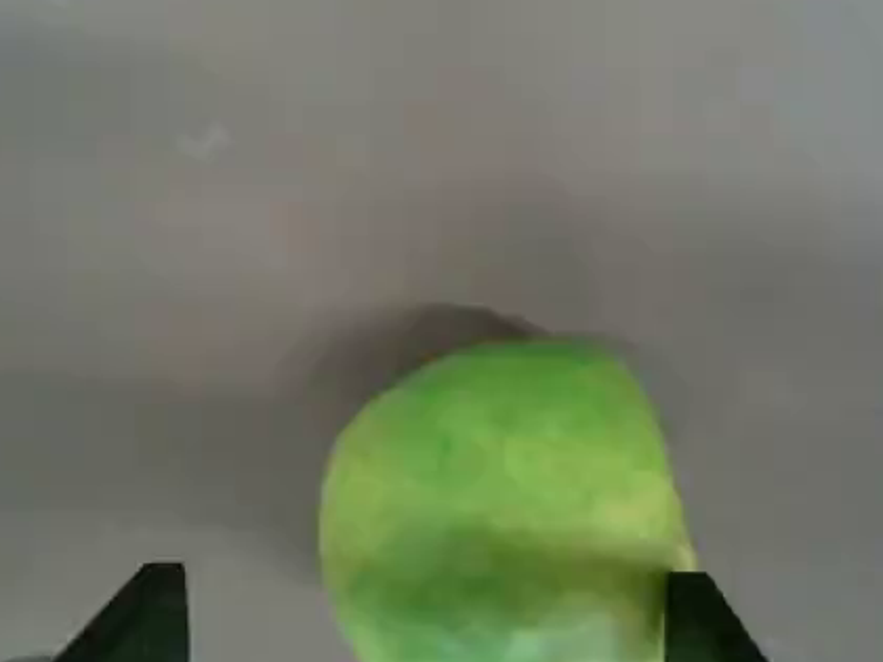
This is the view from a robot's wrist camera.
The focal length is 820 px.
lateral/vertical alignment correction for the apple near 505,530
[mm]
Approximately 14mm right and 17mm up.
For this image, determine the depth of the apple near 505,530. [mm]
136mm from the camera.
